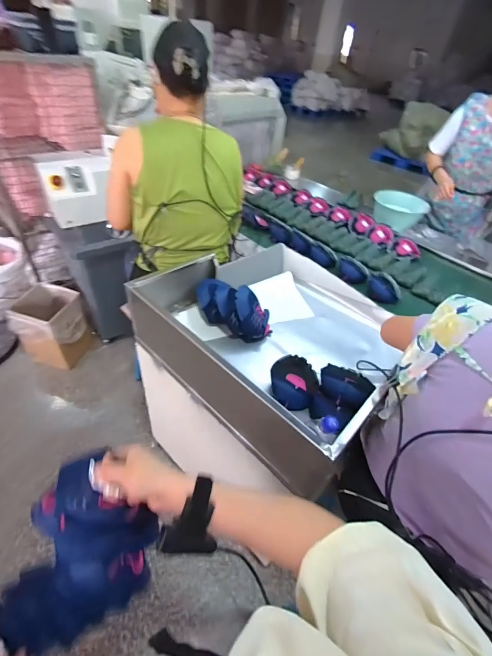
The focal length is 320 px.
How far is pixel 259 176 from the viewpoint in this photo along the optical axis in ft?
7.552

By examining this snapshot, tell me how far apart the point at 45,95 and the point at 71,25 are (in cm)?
33.9

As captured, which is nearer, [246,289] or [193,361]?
[193,361]

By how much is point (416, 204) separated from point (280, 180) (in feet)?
2.933

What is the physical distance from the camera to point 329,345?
1.141 metres

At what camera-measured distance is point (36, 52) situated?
1.510 meters

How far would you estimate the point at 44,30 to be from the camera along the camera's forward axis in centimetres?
145.8

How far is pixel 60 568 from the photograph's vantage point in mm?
458

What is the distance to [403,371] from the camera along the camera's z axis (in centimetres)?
59.5

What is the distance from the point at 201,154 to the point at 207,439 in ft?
3.240

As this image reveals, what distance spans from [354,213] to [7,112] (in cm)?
202.5

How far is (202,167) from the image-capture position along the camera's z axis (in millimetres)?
1020

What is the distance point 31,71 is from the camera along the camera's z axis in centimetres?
156.5

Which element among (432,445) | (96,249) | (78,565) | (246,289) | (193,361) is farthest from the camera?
(96,249)

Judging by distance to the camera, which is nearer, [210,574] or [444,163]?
[210,574]

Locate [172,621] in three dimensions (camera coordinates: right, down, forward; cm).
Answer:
(-25.2, 101.1, 109.6)

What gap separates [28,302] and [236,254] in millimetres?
1196

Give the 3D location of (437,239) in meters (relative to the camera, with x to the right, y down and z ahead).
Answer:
(1.120, -0.516, 1.858)

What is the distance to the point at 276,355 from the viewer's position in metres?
1.024

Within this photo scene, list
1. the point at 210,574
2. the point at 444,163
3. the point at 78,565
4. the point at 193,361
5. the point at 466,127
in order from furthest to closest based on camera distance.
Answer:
the point at 444,163 > the point at 466,127 > the point at 210,574 > the point at 193,361 > the point at 78,565

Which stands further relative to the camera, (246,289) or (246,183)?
(246,183)

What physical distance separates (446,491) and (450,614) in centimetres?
33.7

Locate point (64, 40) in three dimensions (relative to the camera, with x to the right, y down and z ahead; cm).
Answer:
(-86.8, -137.2, 152.0)
